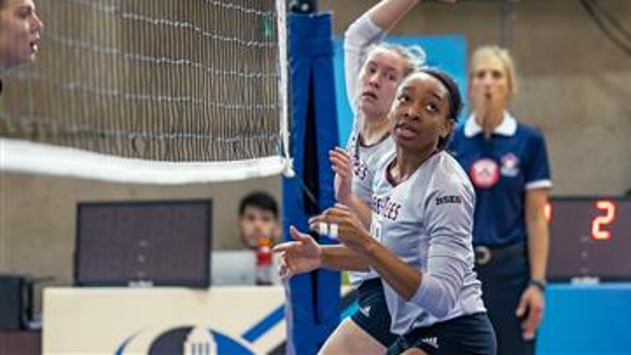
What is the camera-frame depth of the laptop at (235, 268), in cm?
1606.1
